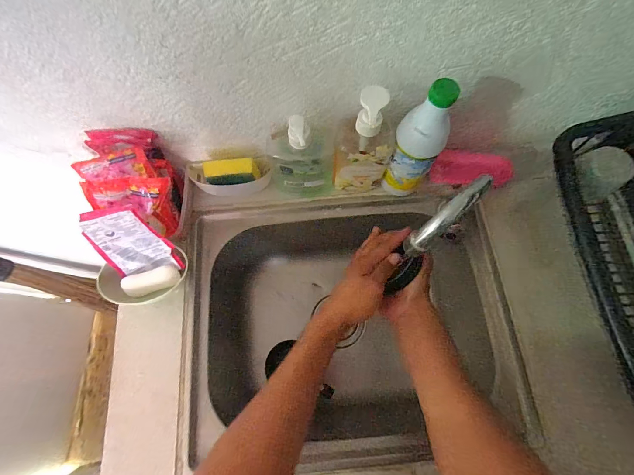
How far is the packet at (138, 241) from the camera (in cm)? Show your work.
Edges: (79, 216), (185, 266)
True size ≈ 16.1 cm
Size in pixels = √((185 - 79)² + (266 - 216)²) = 117 px
Focal length ≈ 310 px
Distance from the camera = focal length · true size / size in pixels = 310 · 16.1 / 117 = 42.7 cm
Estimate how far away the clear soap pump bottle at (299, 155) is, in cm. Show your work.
Edges: (299, 114), (299, 195)
True size ≈ 12.1 cm
Size in pixels = 195 - 114 = 81 px
Distance from the camera = focal length · true size / size in pixels = 310 · 12.1 / 81 = 46.3 cm
